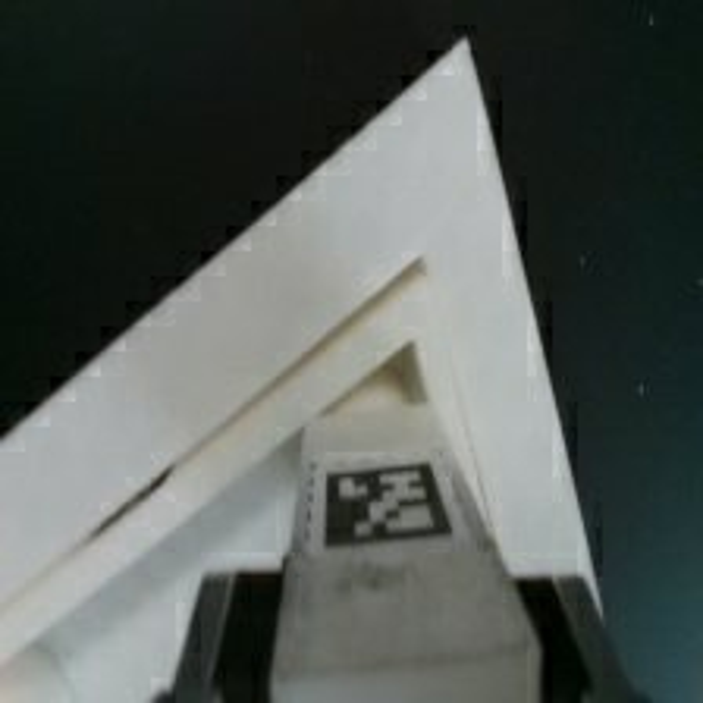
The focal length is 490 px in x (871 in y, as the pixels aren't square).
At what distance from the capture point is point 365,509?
78 millimetres

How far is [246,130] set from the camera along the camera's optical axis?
13.8 centimetres

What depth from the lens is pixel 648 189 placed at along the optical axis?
0.144m

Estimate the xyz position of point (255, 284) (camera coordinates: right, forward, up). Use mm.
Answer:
(-23, 114, 8)

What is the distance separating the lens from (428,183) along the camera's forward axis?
0.113m

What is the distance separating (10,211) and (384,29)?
10.7cm

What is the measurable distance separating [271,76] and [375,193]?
0.042 meters

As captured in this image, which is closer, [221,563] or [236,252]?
[236,252]

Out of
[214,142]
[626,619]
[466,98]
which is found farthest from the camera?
[626,619]

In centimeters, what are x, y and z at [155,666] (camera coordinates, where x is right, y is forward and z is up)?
(-6.1, 15.2, -5.5)

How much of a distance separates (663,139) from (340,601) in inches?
5.16

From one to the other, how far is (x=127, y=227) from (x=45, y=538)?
0.050m

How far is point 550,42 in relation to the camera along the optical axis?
13.8 cm

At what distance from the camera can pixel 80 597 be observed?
0.126 m

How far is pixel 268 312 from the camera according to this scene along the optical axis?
115mm

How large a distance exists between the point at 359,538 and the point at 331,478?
0.015m

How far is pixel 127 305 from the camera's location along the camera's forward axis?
0.142 meters

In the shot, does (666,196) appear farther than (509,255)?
Yes

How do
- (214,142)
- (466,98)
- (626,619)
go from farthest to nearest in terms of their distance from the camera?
(626,619) > (214,142) > (466,98)

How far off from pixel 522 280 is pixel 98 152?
0.373ft

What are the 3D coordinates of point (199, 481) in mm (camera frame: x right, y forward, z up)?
(-38, 121, -19)

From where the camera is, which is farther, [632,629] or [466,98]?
[632,629]

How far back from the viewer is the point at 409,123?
0.367 feet
